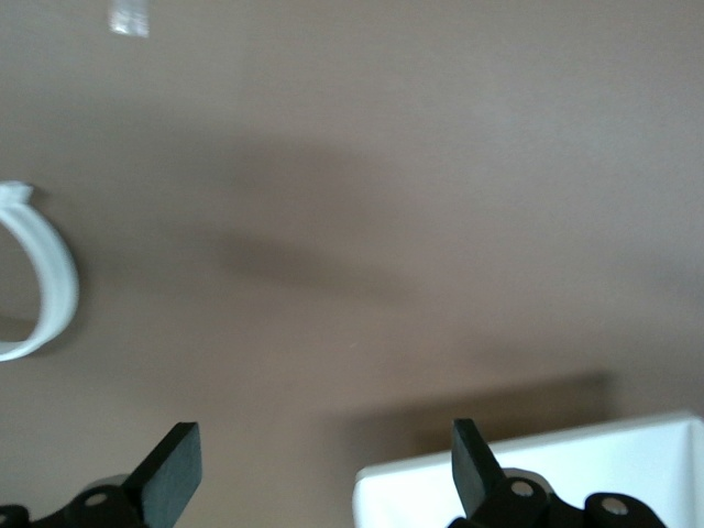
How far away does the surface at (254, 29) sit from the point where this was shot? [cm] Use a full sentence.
The estimated depth of the surface at (254, 29) from the camera is 31.4 cm.

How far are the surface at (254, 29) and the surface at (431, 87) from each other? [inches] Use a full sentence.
The Euclidean distance from the surface at (254, 29) to the surface at (431, 87) measures 5.5 in.

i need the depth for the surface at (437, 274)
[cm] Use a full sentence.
The camera sees the surface at (437, 274) at a depth of 36.6 cm.

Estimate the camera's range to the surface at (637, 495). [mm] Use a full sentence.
Along the camera's viewing axis, the surface at (637, 495) is 357 mm out.

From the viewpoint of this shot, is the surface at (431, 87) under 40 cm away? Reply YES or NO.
YES

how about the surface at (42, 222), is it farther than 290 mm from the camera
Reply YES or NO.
YES

